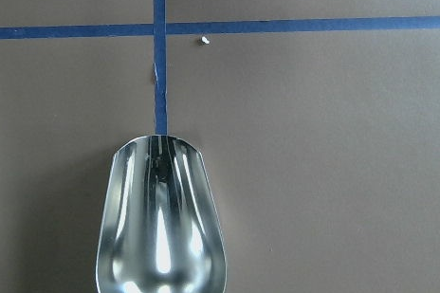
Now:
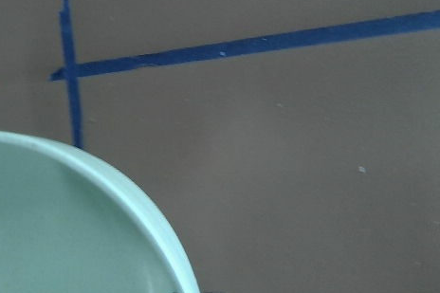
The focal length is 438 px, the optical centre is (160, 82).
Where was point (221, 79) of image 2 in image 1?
out of view
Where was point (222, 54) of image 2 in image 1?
out of view
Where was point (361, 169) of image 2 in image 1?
out of view
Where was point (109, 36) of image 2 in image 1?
out of view
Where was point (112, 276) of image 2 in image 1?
out of view
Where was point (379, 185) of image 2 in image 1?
out of view
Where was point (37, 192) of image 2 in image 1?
out of view
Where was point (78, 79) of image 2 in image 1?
out of view
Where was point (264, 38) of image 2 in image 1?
out of view
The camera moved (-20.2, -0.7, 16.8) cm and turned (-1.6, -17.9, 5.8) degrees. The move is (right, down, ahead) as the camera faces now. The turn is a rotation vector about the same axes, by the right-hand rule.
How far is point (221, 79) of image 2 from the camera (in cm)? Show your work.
In image 1: out of view, so can't triangulate
Estimated depth: about 28.5 cm
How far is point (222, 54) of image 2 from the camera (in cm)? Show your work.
In image 1: out of view, so can't triangulate
Estimated depth: about 28.5 cm
